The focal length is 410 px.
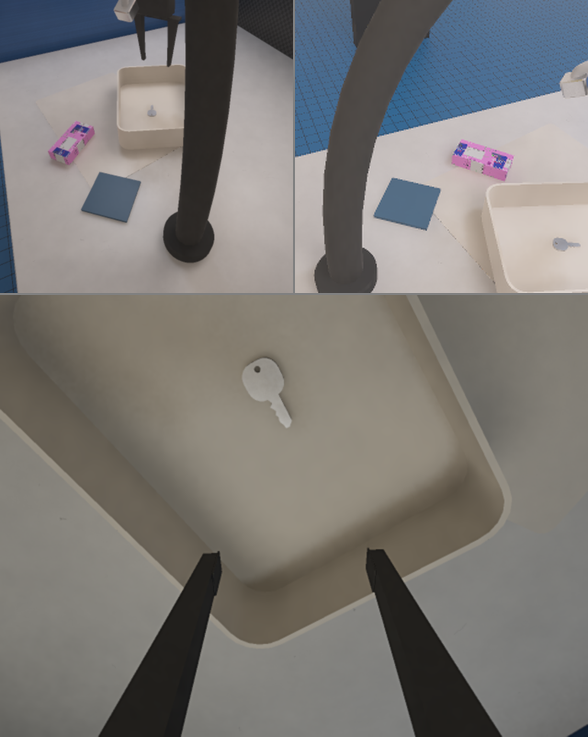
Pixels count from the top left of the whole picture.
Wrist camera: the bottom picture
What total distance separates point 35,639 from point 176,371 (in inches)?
11.21

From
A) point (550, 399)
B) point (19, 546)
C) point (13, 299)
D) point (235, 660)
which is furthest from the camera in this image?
point (235, 660)

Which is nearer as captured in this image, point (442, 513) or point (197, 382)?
point (197, 382)

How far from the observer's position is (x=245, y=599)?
1.059 ft

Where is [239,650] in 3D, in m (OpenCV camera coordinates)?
(-0.050, 0.123, 0.378)

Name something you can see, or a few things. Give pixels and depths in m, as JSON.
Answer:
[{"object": "key", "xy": [267, 386], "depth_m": 0.256}, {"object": "bin", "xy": [228, 455], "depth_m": 0.282}]

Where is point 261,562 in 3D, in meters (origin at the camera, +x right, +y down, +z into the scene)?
(-0.026, 0.037, 0.325)

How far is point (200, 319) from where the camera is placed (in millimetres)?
241

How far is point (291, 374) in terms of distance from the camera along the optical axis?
0.256 m

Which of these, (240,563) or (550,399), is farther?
(240,563)

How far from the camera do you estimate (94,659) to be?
38.6cm

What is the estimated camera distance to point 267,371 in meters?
0.252

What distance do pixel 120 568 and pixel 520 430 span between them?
315mm

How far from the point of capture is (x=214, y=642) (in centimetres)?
37.4

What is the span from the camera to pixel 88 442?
258 mm

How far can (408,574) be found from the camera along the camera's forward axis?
0.259 metres

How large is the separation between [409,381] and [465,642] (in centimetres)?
24.4

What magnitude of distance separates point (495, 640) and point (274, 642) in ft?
0.701
